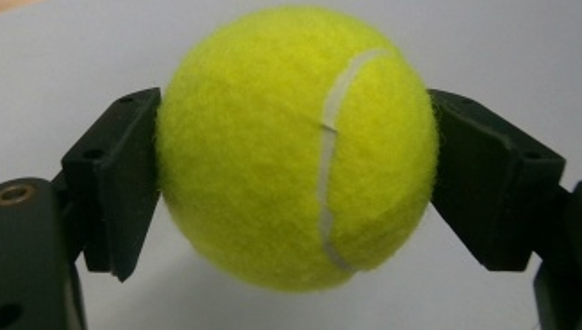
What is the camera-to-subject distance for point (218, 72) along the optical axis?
0.08m

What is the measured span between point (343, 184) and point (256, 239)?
0.074 feet

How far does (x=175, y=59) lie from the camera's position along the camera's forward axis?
21.0cm

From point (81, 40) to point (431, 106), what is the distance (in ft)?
0.62

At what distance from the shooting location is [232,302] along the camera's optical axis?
0.527ft

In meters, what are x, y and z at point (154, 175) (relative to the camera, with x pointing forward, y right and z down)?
(0.097, -0.035, 0.003)

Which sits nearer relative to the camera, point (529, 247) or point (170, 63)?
point (529, 247)

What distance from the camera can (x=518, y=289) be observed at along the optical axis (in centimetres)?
19.8

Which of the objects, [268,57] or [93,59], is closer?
[268,57]

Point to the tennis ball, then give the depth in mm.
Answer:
(299, 145), 77 mm

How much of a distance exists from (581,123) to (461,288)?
0.533 feet

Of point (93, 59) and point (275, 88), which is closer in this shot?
point (275, 88)

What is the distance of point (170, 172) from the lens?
0.298ft

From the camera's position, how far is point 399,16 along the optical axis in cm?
27.8

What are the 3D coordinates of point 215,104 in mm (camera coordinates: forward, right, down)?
(81, -16, -13)

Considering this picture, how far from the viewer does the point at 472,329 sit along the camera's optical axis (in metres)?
0.18

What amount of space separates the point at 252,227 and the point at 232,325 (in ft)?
0.30

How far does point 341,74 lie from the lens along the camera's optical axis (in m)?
0.08
